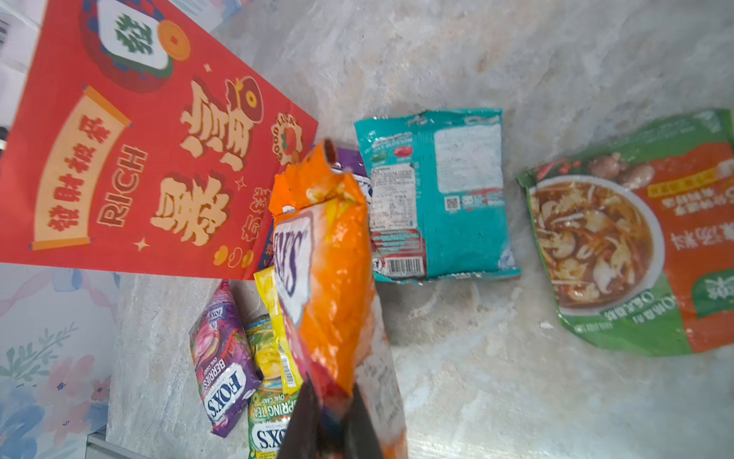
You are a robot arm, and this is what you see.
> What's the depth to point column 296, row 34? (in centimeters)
44cm.
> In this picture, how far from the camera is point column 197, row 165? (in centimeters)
25cm.
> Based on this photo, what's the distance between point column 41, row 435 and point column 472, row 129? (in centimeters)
84cm.
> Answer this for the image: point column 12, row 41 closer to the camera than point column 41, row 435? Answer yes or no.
Yes.
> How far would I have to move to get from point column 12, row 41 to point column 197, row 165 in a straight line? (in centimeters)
18cm.
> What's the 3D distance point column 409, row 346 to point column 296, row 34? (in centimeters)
44cm.
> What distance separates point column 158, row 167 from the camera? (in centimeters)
22cm.
